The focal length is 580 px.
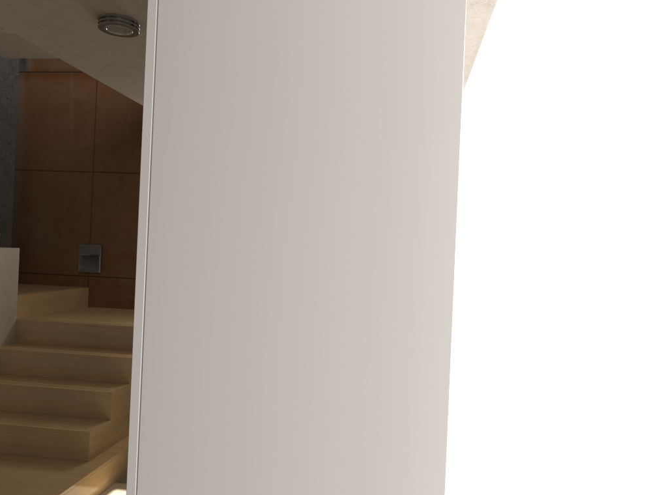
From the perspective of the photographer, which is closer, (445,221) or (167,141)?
(445,221)

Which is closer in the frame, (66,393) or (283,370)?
(283,370)

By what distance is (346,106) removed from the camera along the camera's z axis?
1.06 meters

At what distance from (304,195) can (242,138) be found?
161 mm

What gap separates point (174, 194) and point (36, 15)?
1.97 meters

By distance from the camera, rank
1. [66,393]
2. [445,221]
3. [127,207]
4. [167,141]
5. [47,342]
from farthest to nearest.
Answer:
[127,207]
[47,342]
[66,393]
[167,141]
[445,221]

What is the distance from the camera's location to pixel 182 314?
1097mm

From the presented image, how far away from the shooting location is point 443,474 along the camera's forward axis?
40.7 inches

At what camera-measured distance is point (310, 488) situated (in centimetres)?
106

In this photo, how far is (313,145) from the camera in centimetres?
107

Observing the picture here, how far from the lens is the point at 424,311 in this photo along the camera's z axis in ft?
3.41

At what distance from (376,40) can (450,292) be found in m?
0.48

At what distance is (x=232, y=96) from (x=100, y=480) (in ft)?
10.3

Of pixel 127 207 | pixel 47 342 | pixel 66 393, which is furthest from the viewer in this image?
pixel 127 207

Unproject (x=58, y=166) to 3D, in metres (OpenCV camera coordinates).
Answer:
(-2.54, -0.76, 5.42)

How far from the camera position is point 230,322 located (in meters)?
1.08

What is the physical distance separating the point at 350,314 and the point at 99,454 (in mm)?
3196

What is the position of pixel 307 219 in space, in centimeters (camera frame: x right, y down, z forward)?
(-4, -5, 107)

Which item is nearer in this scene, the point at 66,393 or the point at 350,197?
the point at 350,197

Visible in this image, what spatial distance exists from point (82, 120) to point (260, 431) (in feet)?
16.7

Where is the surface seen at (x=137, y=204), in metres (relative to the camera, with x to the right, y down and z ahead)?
(-1.78, -0.39, 5.32)

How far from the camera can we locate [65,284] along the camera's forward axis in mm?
5407

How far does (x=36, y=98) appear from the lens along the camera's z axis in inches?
215
